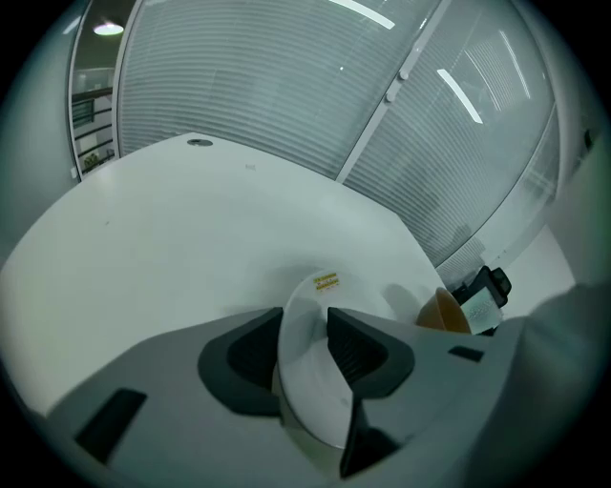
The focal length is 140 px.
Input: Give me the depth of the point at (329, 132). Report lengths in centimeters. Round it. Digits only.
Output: 42
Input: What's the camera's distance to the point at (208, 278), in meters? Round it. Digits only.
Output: 0.11
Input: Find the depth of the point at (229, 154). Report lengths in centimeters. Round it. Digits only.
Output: 28
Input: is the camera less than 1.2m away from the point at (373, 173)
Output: yes
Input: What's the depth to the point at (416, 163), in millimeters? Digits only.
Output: 460
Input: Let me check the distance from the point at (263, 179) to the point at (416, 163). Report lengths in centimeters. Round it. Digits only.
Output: 61
